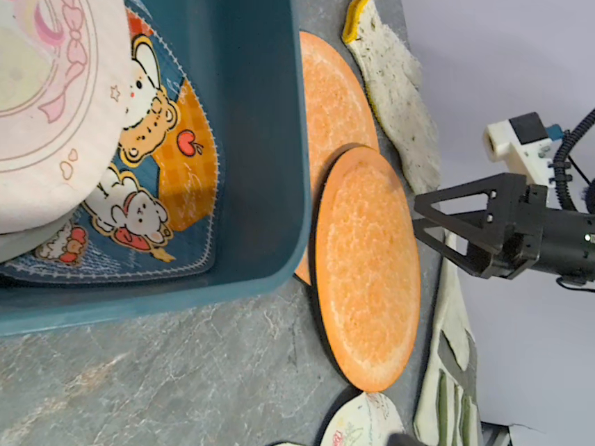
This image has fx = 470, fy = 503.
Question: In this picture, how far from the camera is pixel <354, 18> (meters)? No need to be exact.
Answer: Around 0.50 meters.

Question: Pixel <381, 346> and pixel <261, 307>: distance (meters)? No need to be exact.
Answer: Around 0.15 meters.

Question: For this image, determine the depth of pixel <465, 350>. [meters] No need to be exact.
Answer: Around 0.64 meters.

